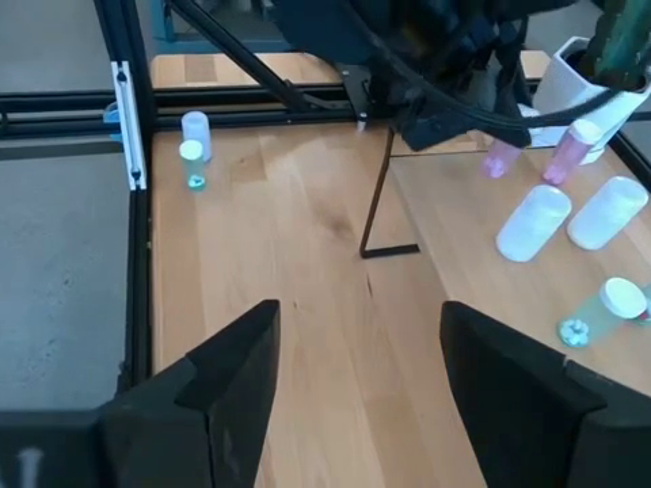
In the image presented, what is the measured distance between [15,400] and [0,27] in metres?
1.694

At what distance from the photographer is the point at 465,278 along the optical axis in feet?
1.143

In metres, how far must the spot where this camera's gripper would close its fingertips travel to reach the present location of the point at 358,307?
0.384

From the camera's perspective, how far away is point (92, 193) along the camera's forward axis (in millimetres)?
1497

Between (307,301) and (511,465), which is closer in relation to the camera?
(511,465)

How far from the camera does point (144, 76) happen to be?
53.5 centimetres

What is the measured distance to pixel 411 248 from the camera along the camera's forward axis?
542mm

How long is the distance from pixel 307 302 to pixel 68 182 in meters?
1.374

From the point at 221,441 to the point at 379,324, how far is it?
1.397 feet

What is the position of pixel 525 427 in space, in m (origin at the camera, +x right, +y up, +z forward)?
(0.034, -0.031, 0.073)

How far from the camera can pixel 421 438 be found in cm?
41.1

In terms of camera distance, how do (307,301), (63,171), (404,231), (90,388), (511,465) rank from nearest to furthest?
1. (511,465)
2. (307,301)
3. (404,231)
4. (90,388)
5. (63,171)

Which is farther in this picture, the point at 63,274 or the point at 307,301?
the point at 63,274

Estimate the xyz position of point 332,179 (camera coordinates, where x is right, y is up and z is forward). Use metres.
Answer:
(0.010, 0.088, 0.601)

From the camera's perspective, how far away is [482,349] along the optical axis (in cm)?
8.7

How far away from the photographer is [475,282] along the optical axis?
34.7 centimetres

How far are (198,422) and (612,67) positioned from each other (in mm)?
695

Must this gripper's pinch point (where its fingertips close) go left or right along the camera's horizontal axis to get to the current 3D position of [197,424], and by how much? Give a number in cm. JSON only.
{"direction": "left", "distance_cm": 2.6}

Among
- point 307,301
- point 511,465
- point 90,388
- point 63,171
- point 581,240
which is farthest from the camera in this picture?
point 63,171

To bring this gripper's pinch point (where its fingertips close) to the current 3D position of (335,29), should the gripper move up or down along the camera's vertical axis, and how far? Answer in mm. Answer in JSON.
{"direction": "up", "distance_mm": 130}

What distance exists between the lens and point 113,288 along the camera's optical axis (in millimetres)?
1301

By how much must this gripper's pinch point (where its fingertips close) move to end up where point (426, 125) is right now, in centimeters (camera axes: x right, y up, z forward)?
(5.0, 9.0, 15.6)

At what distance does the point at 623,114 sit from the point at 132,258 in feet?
2.129

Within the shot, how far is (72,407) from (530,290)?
116.3 cm

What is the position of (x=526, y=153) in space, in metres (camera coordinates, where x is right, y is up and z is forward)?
(0.206, 0.092, 0.449)

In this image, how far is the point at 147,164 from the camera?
572 millimetres

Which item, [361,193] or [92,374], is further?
[92,374]
